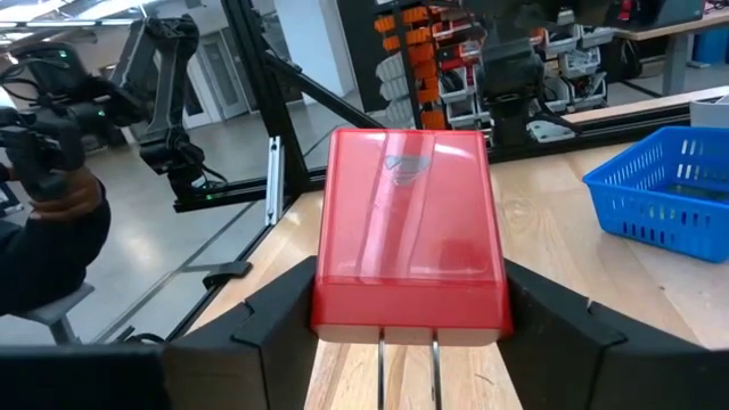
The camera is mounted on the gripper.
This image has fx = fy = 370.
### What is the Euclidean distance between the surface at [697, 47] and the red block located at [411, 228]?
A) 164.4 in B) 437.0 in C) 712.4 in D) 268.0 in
A

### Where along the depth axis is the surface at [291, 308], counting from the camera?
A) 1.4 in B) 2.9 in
B

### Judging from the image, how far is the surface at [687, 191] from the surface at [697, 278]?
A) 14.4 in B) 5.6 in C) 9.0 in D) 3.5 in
B

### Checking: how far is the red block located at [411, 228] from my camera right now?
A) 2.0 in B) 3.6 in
B

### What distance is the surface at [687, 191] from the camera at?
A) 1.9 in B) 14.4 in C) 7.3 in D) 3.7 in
B

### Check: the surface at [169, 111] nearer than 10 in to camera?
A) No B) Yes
A

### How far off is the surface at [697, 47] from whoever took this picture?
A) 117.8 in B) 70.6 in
A

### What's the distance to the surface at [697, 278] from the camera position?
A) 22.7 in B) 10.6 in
B

